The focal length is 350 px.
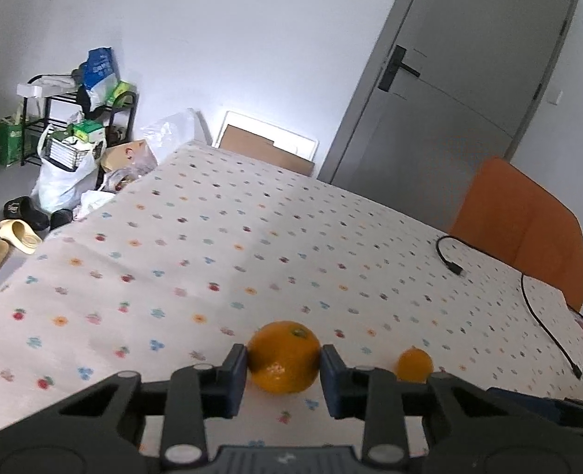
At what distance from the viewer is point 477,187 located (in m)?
0.63

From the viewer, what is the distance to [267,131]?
62.93 inches

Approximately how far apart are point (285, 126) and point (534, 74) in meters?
1.35

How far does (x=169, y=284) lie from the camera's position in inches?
8.21

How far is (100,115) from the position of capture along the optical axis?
141.8 centimetres

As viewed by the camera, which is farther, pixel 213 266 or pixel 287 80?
pixel 287 80

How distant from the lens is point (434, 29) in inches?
51.21

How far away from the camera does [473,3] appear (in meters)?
1.21

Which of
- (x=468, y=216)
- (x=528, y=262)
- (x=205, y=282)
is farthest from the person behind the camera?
(x=528, y=262)

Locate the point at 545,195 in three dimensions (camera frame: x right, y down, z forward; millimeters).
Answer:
(631, -122, 695)

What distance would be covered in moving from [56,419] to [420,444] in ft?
0.61

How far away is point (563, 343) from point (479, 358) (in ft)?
0.78

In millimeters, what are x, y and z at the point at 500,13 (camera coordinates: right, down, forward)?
(1010, -1127, 1203)

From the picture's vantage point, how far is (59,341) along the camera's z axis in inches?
5.57

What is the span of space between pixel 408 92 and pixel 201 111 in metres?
0.98

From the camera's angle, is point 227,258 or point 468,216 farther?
point 468,216

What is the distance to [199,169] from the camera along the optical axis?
37.3 cm

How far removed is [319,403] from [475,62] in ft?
5.70

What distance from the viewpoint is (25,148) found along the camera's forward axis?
1495 millimetres

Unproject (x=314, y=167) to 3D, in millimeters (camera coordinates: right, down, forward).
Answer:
(109, -336, 1658)

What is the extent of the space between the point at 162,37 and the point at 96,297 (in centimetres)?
167.7

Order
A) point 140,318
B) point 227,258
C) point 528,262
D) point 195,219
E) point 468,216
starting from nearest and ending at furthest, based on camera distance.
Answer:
point 140,318 → point 227,258 → point 195,219 → point 468,216 → point 528,262

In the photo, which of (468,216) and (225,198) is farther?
(468,216)
